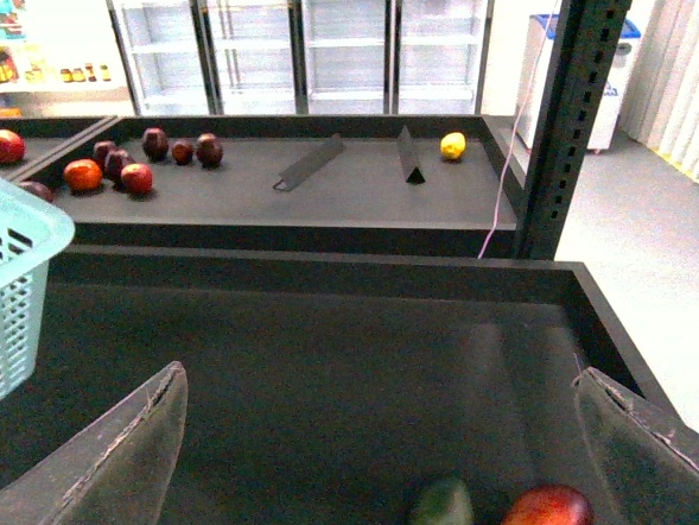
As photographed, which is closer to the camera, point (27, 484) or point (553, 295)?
point (27, 484)

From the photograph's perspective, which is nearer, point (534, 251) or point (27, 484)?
point (27, 484)

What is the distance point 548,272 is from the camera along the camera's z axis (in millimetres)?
764

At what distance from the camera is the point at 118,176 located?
1.22m

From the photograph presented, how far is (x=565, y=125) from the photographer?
67.1cm

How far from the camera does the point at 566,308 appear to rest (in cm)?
75.8

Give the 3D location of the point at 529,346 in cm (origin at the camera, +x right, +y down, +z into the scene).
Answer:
(26.9, 12.5, 70.4)

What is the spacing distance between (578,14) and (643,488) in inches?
26.71

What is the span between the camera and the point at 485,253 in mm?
869

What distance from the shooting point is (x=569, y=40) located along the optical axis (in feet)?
2.04

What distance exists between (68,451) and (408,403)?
1.887 ft

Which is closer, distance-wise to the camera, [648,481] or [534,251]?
[648,481]

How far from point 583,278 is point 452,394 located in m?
0.30

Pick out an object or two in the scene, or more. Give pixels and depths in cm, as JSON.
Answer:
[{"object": "orange-red", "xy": [538, 524], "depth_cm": 41.5}]

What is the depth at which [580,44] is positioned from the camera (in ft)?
2.01

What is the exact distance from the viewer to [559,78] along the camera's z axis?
65.1cm

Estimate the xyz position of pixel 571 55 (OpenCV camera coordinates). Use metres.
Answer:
(0.292, -0.273, 0.630)

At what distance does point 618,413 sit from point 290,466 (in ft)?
1.65
